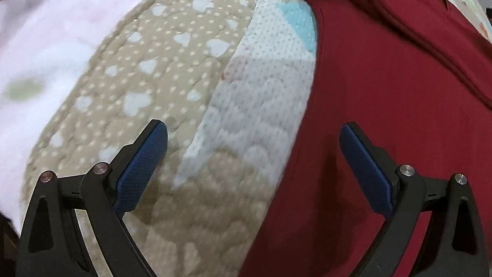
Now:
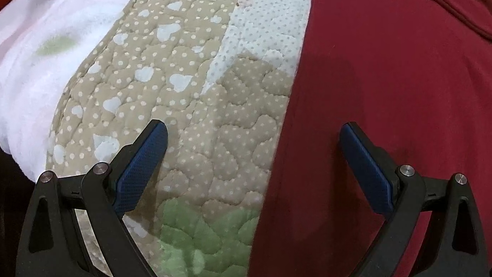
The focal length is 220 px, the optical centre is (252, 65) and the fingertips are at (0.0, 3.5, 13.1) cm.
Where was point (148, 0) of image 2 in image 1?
[118, 50]
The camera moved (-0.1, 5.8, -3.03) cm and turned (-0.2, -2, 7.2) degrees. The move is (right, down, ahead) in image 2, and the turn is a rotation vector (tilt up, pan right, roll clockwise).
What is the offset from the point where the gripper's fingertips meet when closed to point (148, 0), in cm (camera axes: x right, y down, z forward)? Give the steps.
Match in image 1: (118, 50)
Lens distortion: too large to triangulate
Depth by eye ≈ 17.2 cm
Right of the camera ≈ -9.2 cm
Down from the camera ≈ -5.7 cm
Offset = (right, down, depth) - fingertips = (-9.2, -5.7, 17.2) - (0.0, 3.5, 13.1) = (-9.2, -9.2, 4.1) cm
Would the fingertips close on that exact spot? no
